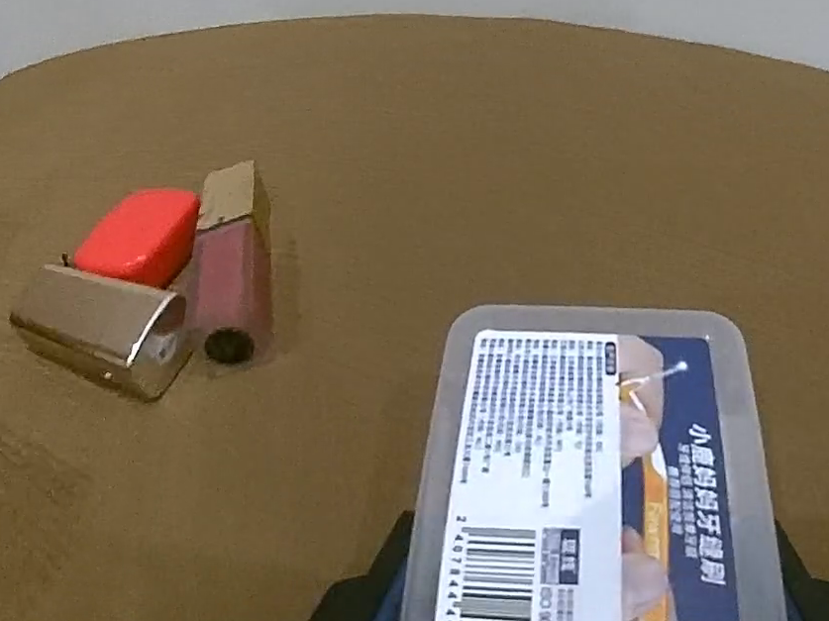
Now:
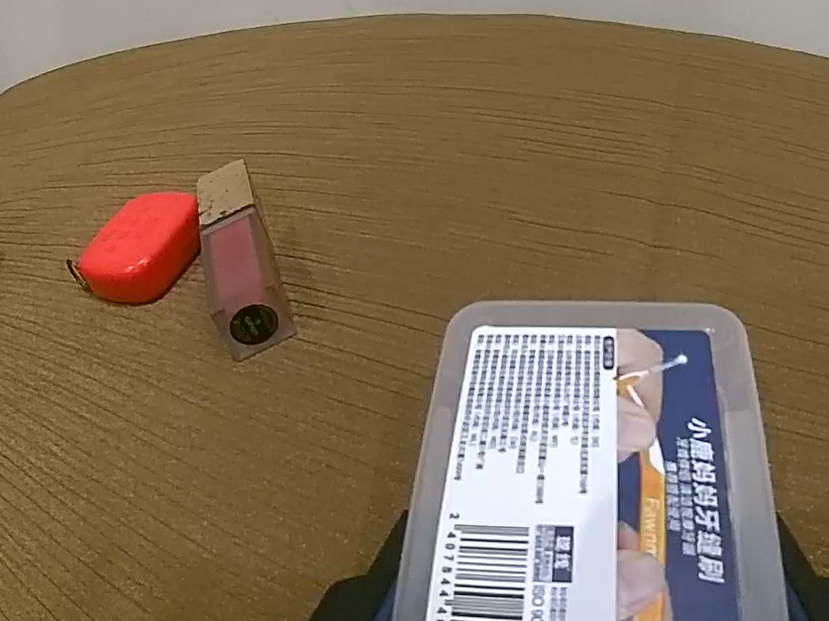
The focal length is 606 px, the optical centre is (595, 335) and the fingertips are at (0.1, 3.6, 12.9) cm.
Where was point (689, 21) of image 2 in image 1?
[686, 29]
